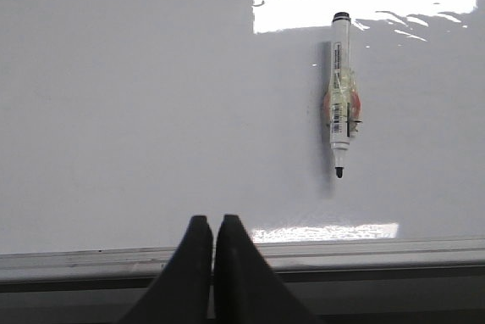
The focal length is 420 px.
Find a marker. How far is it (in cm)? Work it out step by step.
Position in the image: (343, 105)
Endpoints: (325, 96), (357, 93)
Size in pixels = √((357 − 325)² + (96 − 93)²) = 32 px
Real size ≈ 2.5 cm
Distance from the camera = focal length × real size / size in pixels = 420 × 2.5 / 32 = 32.8 cm
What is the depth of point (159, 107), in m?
0.352
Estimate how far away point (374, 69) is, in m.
0.358
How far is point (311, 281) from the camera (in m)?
0.314
